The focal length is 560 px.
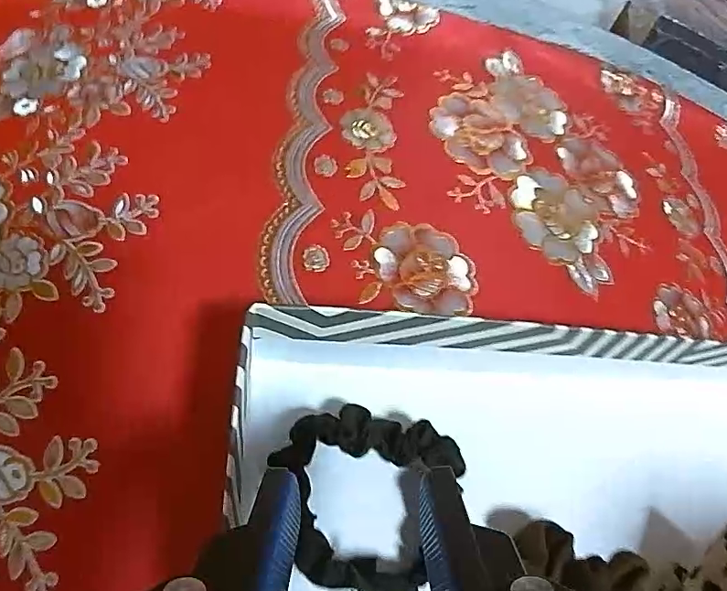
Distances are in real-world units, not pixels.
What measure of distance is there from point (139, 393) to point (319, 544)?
0.079 meters

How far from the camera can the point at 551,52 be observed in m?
0.354

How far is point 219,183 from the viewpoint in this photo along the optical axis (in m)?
0.232

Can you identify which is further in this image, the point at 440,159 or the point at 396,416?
the point at 440,159

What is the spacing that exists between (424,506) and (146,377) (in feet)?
0.378

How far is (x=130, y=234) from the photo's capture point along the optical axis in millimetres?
209

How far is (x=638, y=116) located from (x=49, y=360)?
388 mm

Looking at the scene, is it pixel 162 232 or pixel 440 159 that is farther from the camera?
pixel 440 159

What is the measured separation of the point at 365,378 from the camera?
19.5cm

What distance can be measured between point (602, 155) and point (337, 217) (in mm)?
184

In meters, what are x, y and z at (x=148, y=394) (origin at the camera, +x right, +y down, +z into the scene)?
(-0.073, 0.033, 0.179)

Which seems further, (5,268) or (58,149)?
(58,149)

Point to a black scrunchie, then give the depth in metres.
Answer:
(362, 435), 0.179 metres

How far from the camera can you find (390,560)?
16.6 cm

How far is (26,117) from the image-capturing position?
0.227 metres

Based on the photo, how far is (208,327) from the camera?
197 mm

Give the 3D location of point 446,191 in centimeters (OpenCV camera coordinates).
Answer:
(3.9, -4.9, 26.3)

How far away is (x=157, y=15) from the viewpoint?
0.286 metres
